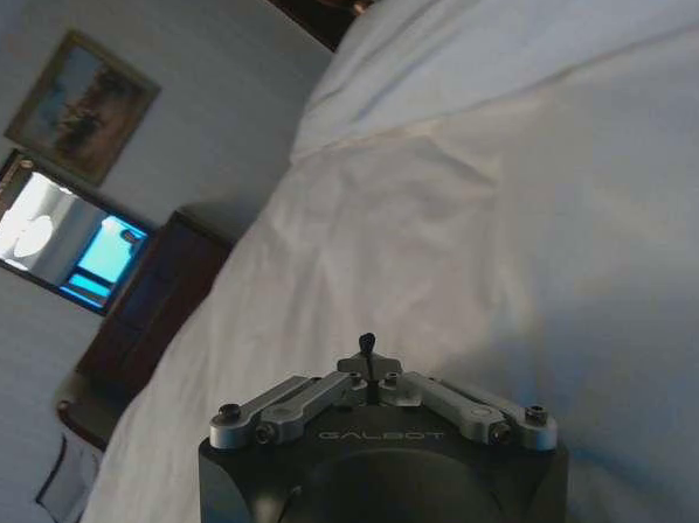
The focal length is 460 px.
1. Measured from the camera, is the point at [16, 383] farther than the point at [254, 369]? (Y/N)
Y
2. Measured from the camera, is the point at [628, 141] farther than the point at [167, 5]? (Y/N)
N
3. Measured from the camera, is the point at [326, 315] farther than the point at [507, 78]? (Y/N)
Y
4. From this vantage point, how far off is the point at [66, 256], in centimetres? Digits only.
293.4
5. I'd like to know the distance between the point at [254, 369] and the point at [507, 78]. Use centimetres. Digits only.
44.8
